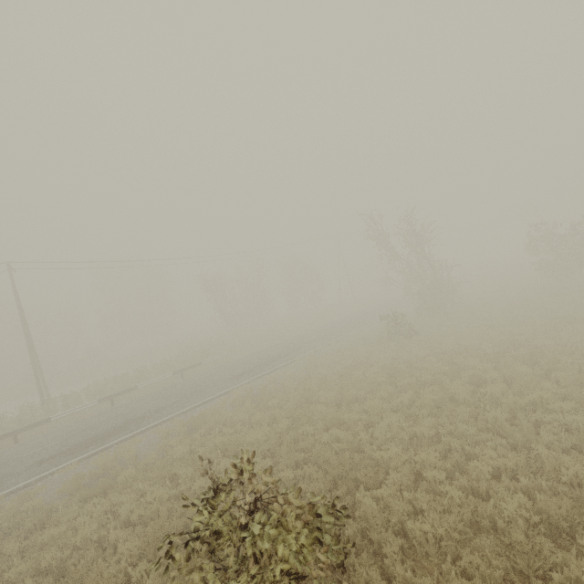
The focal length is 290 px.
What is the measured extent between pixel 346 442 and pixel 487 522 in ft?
13.7

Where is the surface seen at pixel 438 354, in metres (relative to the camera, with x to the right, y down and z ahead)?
(7.64, 3.26, 15.23)

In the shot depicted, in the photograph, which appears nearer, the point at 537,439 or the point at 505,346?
the point at 537,439

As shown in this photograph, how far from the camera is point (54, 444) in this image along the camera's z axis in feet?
48.8

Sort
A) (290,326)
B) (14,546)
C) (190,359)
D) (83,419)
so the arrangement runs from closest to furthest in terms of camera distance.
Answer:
(14,546) → (83,419) → (190,359) → (290,326)

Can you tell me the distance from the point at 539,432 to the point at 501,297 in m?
20.6

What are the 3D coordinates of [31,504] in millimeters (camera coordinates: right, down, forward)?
(-8392, 6834, 9406)

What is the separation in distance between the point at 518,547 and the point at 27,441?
22858mm

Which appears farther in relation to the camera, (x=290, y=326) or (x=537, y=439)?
(x=290, y=326)

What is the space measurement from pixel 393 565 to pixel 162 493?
6517 millimetres

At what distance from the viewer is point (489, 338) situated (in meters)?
15.3

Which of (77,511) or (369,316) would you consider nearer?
(77,511)

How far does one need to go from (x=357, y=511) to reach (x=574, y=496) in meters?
4.28

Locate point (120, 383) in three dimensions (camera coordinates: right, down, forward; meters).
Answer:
(-13.81, 7.40, 23.56)

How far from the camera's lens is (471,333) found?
17.6 m

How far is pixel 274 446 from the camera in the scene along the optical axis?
10.2 m

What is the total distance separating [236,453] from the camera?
10516mm

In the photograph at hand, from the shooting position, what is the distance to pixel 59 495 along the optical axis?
10.4 metres

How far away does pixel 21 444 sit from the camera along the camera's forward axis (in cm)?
1634

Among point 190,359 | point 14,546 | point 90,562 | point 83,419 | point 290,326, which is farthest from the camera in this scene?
point 290,326

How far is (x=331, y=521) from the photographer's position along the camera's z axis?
4.28 metres
